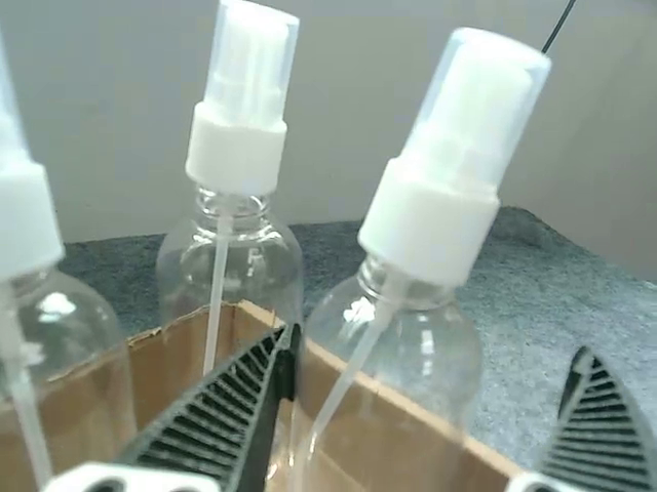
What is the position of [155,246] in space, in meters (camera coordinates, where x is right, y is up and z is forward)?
(-0.123, 0.000, 0.308)

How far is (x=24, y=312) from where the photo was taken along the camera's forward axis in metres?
0.08

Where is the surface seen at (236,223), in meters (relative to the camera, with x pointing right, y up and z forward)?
(-0.027, 0.006, 0.119)

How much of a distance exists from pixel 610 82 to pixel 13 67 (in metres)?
0.49

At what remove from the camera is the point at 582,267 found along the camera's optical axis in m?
0.36

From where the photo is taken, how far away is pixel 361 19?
0.32m

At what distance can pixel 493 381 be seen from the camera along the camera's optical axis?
0.23m

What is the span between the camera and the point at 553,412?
0.696 feet

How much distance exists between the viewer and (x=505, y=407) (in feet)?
0.69

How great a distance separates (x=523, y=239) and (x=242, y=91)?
33.8 cm

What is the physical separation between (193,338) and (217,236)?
0.03 meters

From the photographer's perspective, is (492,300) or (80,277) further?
(492,300)

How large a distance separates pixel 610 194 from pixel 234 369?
0.55 meters

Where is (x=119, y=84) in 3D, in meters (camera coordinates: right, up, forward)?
(-0.131, 0.096, 0.275)

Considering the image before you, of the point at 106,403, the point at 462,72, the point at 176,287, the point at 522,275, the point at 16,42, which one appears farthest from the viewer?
the point at 522,275

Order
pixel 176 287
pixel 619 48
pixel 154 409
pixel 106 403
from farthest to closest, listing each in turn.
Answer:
pixel 619 48 > pixel 154 409 > pixel 176 287 > pixel 106 403

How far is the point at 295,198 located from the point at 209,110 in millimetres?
251

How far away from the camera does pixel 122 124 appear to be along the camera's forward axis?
285 mm

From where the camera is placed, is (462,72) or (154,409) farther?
(154,409)

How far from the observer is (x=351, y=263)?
0.32 metres

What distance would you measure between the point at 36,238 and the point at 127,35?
0.773 ft

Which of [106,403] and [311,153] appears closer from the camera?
[106,403]

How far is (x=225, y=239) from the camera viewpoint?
12.0cm
